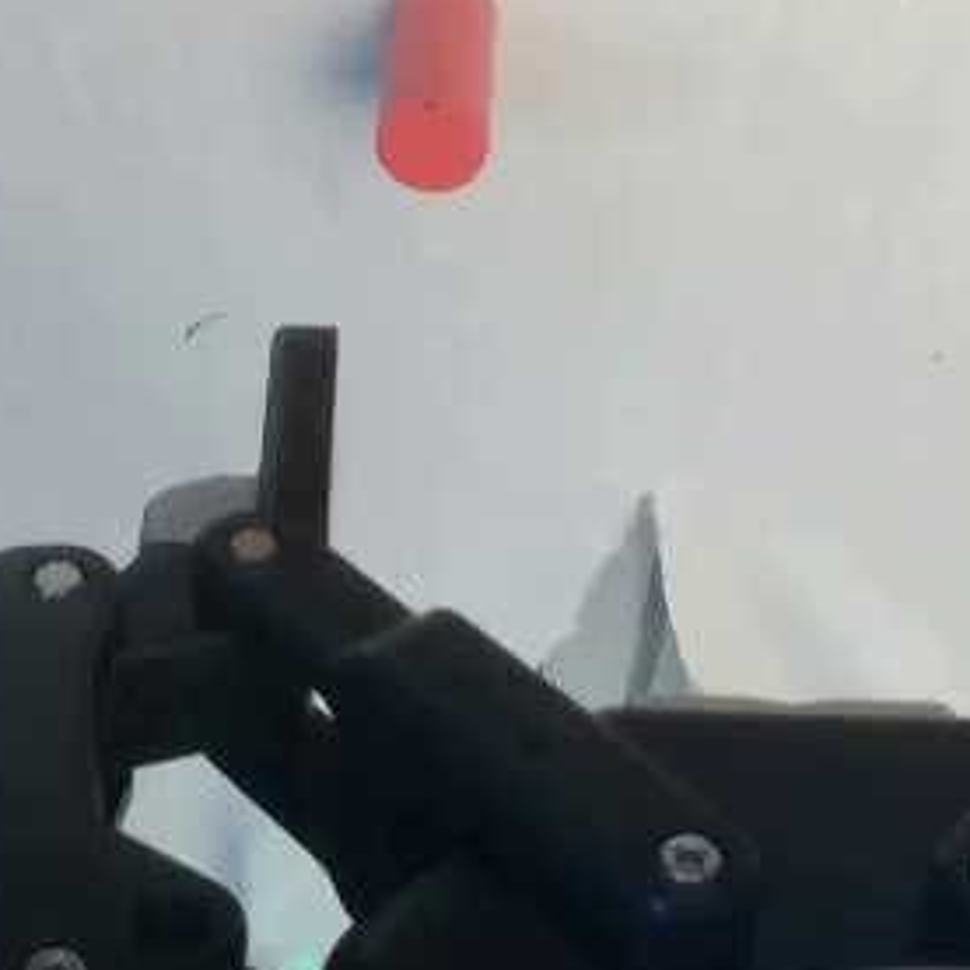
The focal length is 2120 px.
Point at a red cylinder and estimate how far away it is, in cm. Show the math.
Position in the image: (439, 64)
Endpoints: (382, 77), (490, 83)
Size in the image = √((490 - 382)² + (83 - 77)²) = 108 px
Physical size ≈ 2.7 cm
Depth = focal length × physical size / size in the image = 2120 × 2.7 / 108 = 53.0 cm
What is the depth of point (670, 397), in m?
0.666
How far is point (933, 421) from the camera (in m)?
0.666
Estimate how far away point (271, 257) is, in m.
0.635
